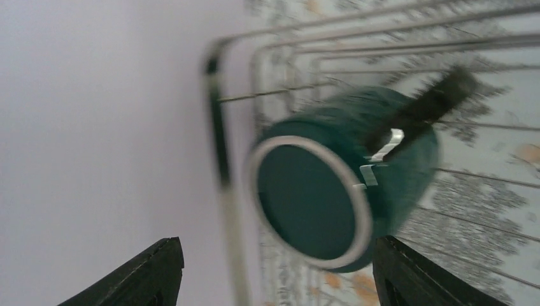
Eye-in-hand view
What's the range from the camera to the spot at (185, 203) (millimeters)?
The spot at (185, 203) sits about 255 mm away.

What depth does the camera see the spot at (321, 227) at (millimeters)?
It's roughly 131 mm from the lens.

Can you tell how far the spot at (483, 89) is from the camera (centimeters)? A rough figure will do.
The spot at (483, 89) sits about 17 cm away.

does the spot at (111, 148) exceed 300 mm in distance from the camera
No

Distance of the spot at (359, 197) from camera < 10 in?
Yes

